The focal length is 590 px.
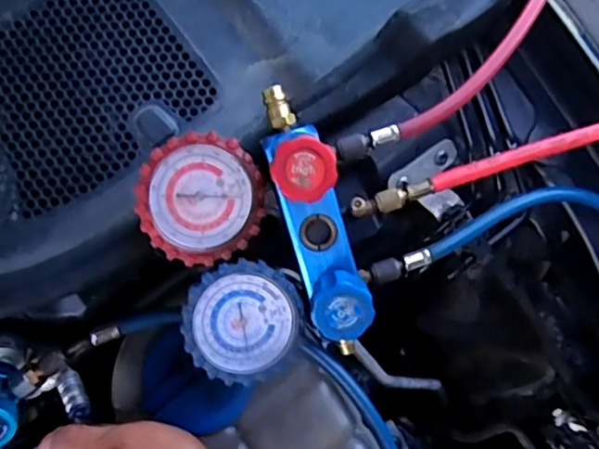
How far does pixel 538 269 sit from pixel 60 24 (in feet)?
1.441

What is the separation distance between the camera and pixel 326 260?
37.4 cm

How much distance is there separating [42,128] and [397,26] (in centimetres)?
25.4

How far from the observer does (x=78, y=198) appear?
0.413 m

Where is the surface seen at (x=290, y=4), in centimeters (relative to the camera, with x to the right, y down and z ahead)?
(-0.6, -15.8, 42.4)

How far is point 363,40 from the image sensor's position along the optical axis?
16.92 inches

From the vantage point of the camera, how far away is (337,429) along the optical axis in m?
0.410

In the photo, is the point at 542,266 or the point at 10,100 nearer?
the point at 10,100

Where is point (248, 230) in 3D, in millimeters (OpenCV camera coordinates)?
(-31, 4, 367)

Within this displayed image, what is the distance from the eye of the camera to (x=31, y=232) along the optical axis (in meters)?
0.408

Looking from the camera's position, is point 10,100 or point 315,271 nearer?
point 315,271

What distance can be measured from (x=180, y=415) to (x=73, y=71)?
0.252 m

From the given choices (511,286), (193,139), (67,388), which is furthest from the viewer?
(511,286)

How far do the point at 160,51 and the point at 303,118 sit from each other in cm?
11.9

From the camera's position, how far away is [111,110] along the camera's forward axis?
41.9cm

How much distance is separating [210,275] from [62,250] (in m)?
0.117

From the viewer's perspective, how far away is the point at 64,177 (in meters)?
0.412

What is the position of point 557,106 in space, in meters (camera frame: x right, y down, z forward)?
(0.201, -0.092, 0.459)

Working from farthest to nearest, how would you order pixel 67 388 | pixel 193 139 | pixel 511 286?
pixel 511 286 > pixel 67 388 > pixel 193 139

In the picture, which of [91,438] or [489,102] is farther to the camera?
[489,102]

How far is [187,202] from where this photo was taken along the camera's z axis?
1.201ft

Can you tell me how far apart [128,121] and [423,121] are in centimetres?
20.5

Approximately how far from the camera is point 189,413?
40.5 cm
